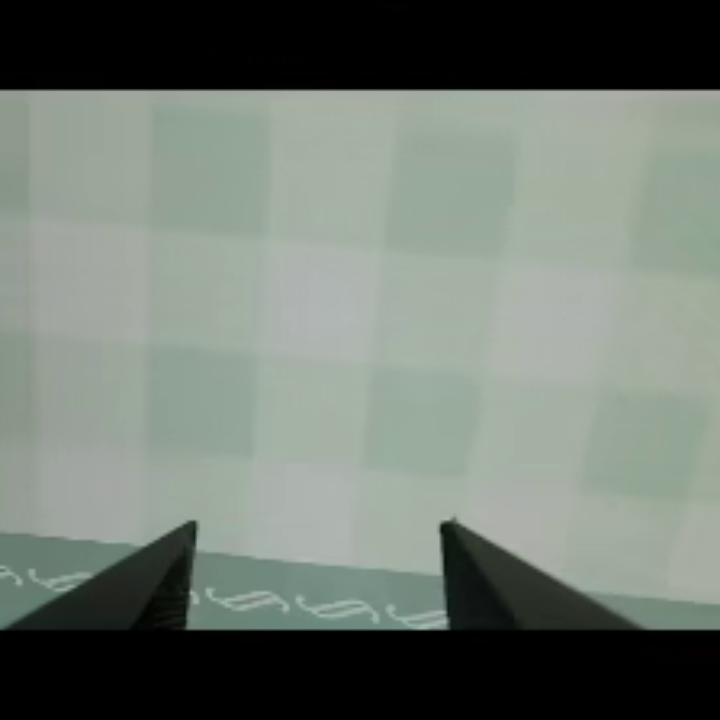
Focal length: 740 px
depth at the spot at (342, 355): 26.1 cm
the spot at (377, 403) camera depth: 26.6 cm
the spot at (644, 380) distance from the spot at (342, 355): 10.6 cm
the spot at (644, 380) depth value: 25.9 cm
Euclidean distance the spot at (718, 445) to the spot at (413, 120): 15.7 cm
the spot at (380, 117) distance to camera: 23.8 cm
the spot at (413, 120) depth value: 23.8 cm
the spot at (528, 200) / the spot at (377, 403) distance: 8.5 cm
